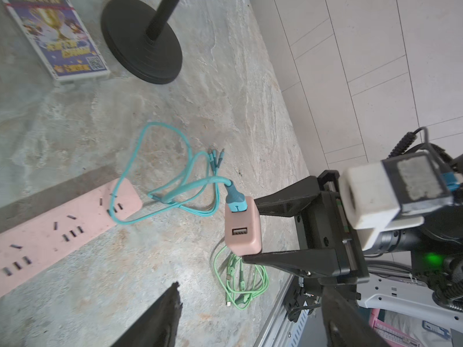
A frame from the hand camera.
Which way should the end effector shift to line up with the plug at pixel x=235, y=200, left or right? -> I'm going with left.
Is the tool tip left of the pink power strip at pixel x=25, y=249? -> no
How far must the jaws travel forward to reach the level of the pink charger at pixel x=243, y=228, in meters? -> 0.060 meters forward.
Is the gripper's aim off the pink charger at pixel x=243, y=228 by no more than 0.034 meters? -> yes
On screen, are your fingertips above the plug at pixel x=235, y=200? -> No.
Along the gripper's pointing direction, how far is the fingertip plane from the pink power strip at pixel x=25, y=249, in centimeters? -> Roughly 6.5 centimeters.
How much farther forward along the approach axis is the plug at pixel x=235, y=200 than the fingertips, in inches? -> Estimated 2.7 inches.
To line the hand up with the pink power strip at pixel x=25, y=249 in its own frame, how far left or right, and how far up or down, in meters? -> The gripper should go 0.199 meters left and 0.038 meters down.
